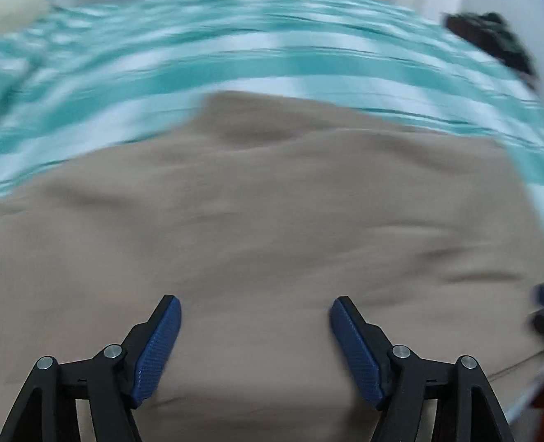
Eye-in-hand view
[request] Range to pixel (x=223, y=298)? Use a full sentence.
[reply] The range from the camera to pixel (x=223, y=298) is 0.126 metres.
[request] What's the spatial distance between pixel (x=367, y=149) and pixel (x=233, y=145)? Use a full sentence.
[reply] The direct distance between pixel (x=367, y=149) and pixel (x=233, y=145) works out to 0.104 metres.
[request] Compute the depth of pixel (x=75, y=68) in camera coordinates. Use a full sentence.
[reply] From the look of it, pixel (x=75, y=68) is 0.349 metres from the camera.
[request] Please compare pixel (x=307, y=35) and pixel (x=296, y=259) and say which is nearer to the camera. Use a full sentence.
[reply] Of pixel (x=307, y=35) and pixel (x=296, y=259), nearest the camera position is pixel (x=296, y=259).
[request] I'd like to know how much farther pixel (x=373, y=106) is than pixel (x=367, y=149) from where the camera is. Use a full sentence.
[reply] With pixel (x=367, y=149) set to zero depth, pixel (x=373, y=106) sits at 0.058 metres.
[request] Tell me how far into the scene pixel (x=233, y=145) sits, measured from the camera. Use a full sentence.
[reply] From where the picture was taken, pixel (x=233, y=145) is about 0.184 metres away.
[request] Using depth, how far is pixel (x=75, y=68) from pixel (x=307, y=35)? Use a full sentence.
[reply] In the real scene, pixel (x=75, y=68) and pixel (x=307, y=35) are separated by 0.480 metres, point to point.
